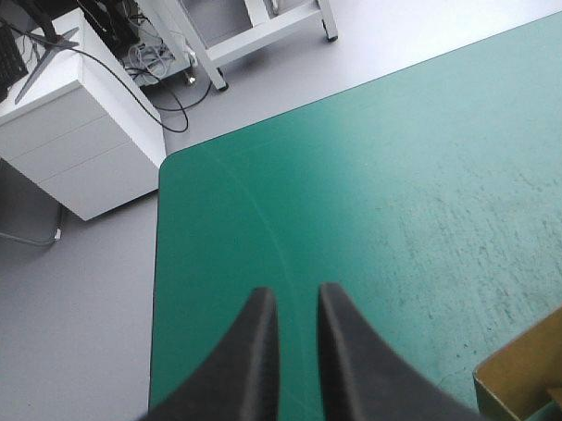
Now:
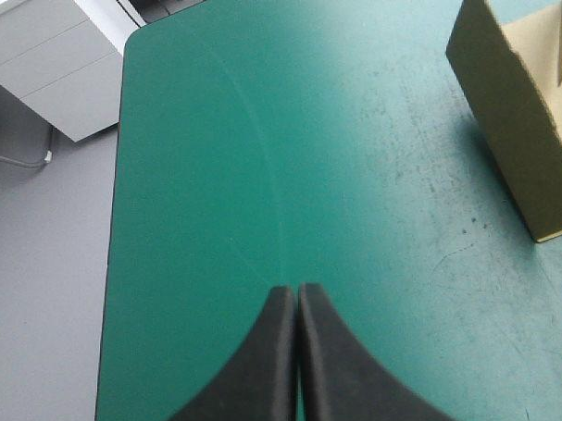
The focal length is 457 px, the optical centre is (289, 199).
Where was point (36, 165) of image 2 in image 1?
[46, 243]
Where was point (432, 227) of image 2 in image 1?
[432, 351]
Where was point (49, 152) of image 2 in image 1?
[59, 231]
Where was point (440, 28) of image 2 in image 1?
[429, 172]
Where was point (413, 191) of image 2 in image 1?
[414, 318]
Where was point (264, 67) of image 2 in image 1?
[283, 196]
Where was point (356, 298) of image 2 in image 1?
hidden
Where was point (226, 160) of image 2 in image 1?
[253, 280]
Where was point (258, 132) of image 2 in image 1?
[280, 256]
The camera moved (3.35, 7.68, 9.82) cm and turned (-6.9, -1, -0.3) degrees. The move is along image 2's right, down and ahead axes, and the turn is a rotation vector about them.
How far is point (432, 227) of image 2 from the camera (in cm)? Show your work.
Match in image 1: (432, 351)
Lens distortion: small
Without the rotation = (432, 351) rotated by (6.9, 1, 0.3) degrees = (435, 293)
Shift in y = 293 - 227 = 66 px
Pixels from centre = 293 - 199 = 94 px
Depth = (focal length * move down - pixels from centre * move ahead) / shift = (457 * 7.68 - 94 * 9.82) / 66 = (3509.76 - 923.08) / 66 = 2586.68 / 66 = 39.2 cm
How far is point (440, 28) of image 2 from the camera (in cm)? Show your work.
Match in image 1: (429, 172)
Lens distortion: small
Without the rotation = (429, 172) rotated by (6.9, 1, 0.3) degrees = (440, 117)
Shift in y = 117 - 28 = 89 px
Pixels from centre = 117 - 199 = -82 px
Depth = (focal length * move down - pixels from centre * move ahead) / shift = (457 * 7.68 - (-82) * 9.82) / 89 = (3509.76 - (-805.24)) / 89 = 4315 / 89 = 48.5 cm
